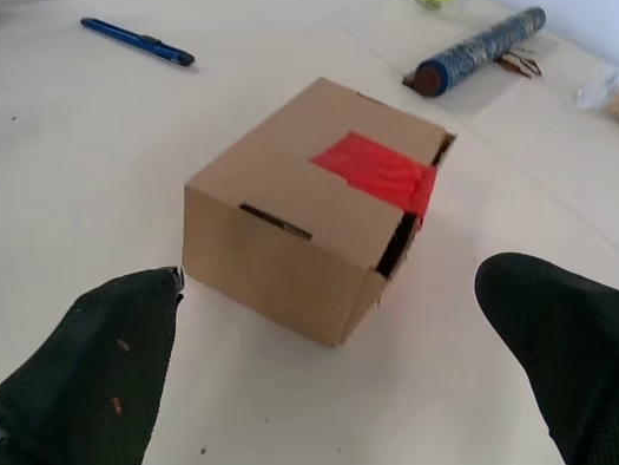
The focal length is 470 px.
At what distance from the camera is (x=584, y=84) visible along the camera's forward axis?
560 millimetres

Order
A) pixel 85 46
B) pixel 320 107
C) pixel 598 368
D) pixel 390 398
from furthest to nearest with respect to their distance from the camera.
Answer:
pixel 85 46 → pixel 320 107 → pixel 390 398 → pixel 598 368

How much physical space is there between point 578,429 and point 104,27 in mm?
470

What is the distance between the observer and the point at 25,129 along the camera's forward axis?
1.007ft

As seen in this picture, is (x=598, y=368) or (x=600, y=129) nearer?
(x=598, y=368)

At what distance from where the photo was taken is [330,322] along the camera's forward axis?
21.0 cm

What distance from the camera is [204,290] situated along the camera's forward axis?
0.779 ft

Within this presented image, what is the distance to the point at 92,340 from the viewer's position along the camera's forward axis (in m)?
0.065

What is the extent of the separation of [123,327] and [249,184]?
0.462 ft

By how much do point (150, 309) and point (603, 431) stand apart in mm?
74

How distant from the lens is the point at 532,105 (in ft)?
1.596

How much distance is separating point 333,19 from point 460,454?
19.99 inches

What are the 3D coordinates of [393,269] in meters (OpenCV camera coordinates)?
(0.034, 0.015, 0.191)

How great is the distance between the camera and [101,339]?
0.066 meters

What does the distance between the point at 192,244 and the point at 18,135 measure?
6.52 inches

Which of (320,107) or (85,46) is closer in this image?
(320,107)

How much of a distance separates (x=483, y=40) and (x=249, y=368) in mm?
464

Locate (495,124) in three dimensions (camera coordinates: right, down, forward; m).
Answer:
(0.177, -0.103, 0.439)

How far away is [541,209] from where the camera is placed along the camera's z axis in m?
0.348

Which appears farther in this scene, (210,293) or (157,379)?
(210,293)

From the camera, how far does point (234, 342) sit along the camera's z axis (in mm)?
218

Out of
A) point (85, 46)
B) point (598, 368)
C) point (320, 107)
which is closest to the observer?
point (598, 368)

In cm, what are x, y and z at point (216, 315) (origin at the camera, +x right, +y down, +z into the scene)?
(-4.6, 4.1, 22.8)
